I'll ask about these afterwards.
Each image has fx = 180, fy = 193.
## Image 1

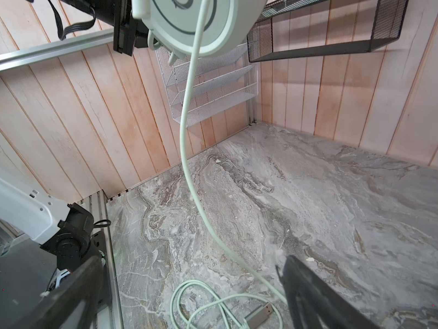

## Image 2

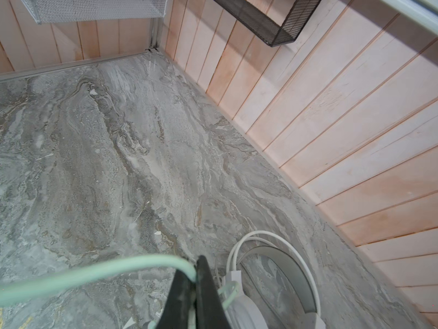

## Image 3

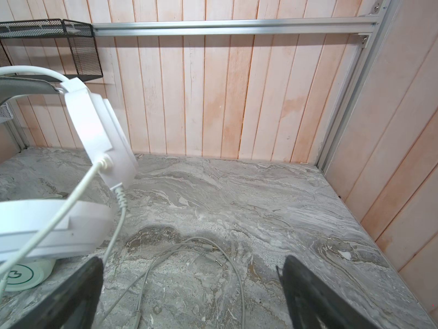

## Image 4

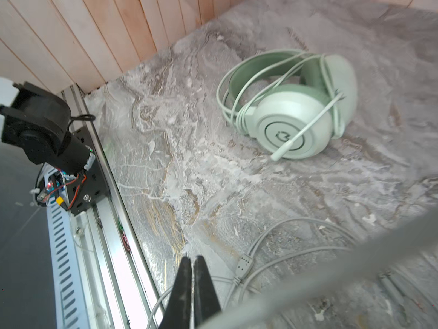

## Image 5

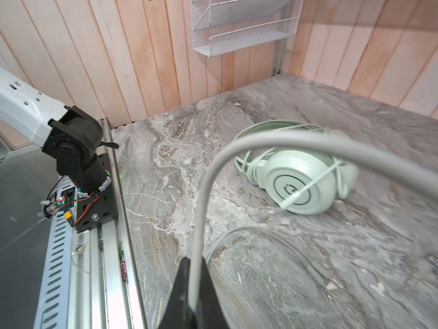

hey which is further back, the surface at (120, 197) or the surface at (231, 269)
the surface at (120, 197)
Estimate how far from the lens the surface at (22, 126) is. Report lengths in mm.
229 mm
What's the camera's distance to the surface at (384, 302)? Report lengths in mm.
243 mm
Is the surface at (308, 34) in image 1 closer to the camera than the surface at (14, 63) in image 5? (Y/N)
N
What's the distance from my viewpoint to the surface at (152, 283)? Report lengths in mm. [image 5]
243 mm
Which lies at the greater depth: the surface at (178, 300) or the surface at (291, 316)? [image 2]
the surface at (291, 316)
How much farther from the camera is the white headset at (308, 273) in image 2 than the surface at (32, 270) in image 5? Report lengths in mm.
156 mm
